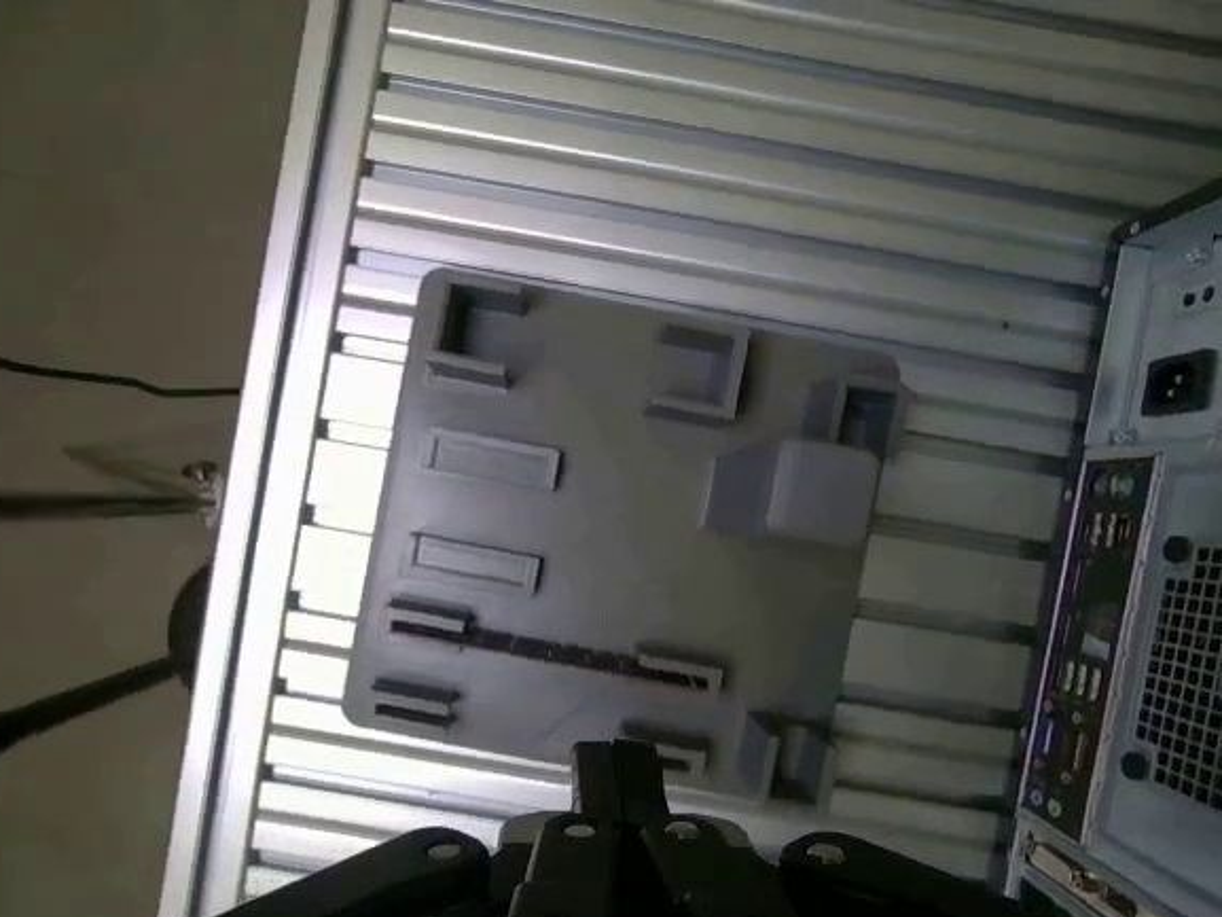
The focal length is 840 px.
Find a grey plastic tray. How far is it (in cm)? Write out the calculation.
Pixel: (625, 509)
Edge pixels: (383, 492), (857, 586)
Size in the image = sqrt((857 - 383)^2 + (586 - 492)^2) = 483 px
Actual size: about 21.5 cm
Depth = focal length * actual size / size in the image = 840 * 21.5 / 483 = 37.4 cm
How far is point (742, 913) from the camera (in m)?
0.089
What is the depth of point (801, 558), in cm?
37.3
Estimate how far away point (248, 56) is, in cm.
116.6
